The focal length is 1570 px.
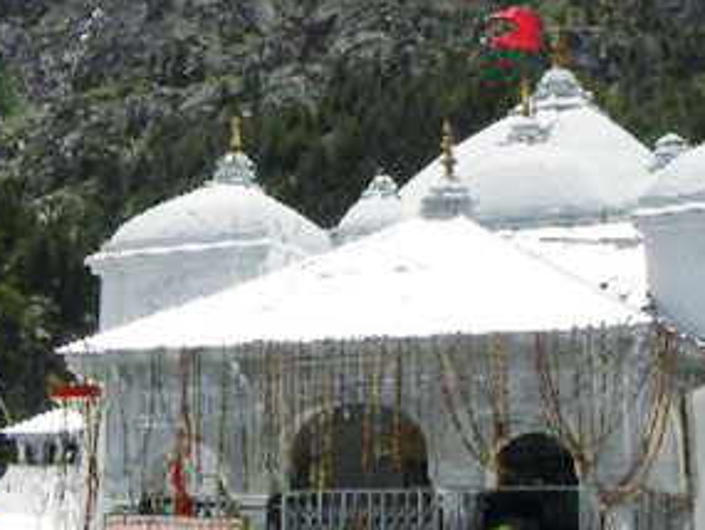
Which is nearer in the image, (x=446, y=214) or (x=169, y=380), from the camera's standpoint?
(x=169, y=380)

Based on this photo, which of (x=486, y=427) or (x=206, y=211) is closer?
(x=486, y=427)

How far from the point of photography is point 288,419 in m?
18.0

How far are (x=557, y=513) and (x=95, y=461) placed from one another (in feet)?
19.8

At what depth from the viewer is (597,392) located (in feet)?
56.4

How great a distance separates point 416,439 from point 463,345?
3.38m

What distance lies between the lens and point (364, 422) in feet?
66.0

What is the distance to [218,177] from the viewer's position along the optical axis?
28985mm

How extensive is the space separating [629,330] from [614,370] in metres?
0.72

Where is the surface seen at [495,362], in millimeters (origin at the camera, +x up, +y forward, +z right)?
(-1059, 17251, 1560)

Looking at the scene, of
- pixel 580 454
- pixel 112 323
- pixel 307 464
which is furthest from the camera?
pixel 112 323

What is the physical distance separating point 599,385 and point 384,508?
2.78 meters

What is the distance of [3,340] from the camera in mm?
72340

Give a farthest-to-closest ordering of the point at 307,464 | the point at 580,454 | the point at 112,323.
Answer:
1. the point at 112,323
2. the point at 307,464
3. the point at 580,454

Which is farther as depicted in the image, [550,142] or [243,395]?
[550,142]

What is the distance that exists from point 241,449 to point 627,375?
14.9ft

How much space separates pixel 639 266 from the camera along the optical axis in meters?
23.7

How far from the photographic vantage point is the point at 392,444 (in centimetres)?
1980

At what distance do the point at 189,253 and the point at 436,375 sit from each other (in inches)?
382

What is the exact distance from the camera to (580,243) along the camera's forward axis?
25112 millimetres

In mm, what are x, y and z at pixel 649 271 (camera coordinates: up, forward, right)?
(-77, 21972, 4118)

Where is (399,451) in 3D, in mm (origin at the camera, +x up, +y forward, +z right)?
(-2143, 18234, 536)

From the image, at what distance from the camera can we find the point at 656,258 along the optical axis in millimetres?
21919
